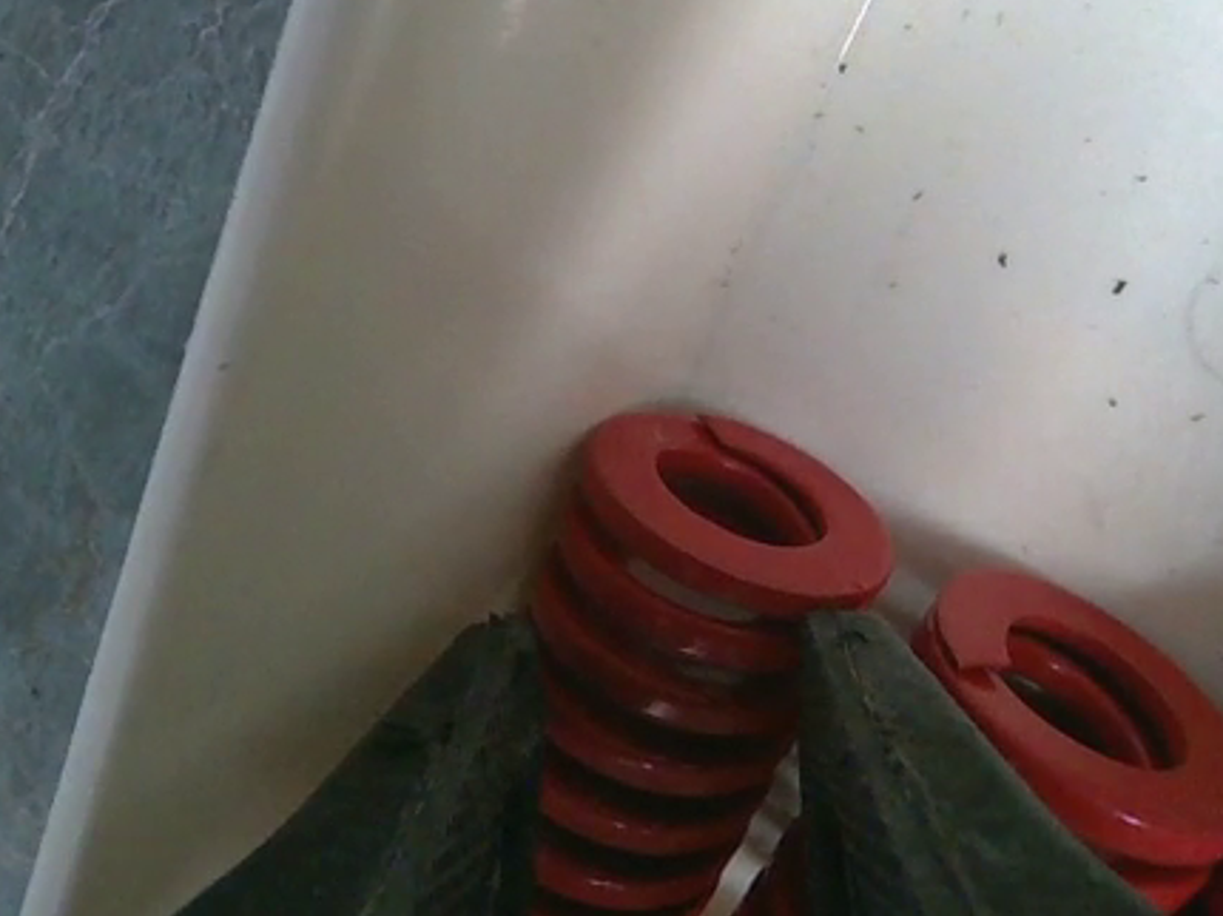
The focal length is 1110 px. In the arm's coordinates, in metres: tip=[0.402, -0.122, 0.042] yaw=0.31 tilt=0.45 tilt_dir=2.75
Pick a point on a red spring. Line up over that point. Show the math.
Red spring: at (641, 701)
Spot straight below the gripper: (692, 721)
Offset right in the image ≈ -0.004 m
Offset up in the image ≈ 0.002 m
Image right, in the arm's axes = (cos(yaw), sin(yaw)) = (cos(0.31), sin(0.31)) = (0.952, 0.305)
Image up, in the arm's axes = (-sin(yaw), cos(yaw)) = (-0.305, 0.952)
Move = offset right * image right + offset up * image up = -0.004 * (0.952, 0.305) + 0.002 * (-0.305, 0.952) = (-0.004, 0.001) m
Target = tip + move = (0.402, -0.122) + (-0.004, 0.001) = (0.398, -0.121) m
Length of the move = sqrt((-0.004)^2 + 0.001^2) = 0.004 m
Lined up before moving (within 0.02 m)? 0.004 < 0.02, so yes
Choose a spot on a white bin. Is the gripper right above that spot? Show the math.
White bin: at (1033, 103)
Spot straight below the gripper: (692, 721)
Offset right in the image ≈ 0.024 m
Offset up in the image ≈ 0.053 m
Image right, in the arm's axes = (cos(yaw), sin(yaw)) = (cos(0.31), sin(0.31)) = (0.952, 0.305)
Image up, in the arm's axes = (-sin(yaw), cos(yaw)) = (-0.305, 0.952)
Move = offset right * image right + offset up * image up = 0.024 * (0.952, 0.305) + 0.053 * (-0.305, 0.952) = (0.007, 0.058) m
Target = tip + move = (0.402, -0.122) + (0.007, 0.058) = (0.409, -0.064) m
Length of the move = sqrt(0.007^2 + 0.058^2) = 0.058 m
Lined up (within 0.02 m)? 0.058 >= 0.02, so no
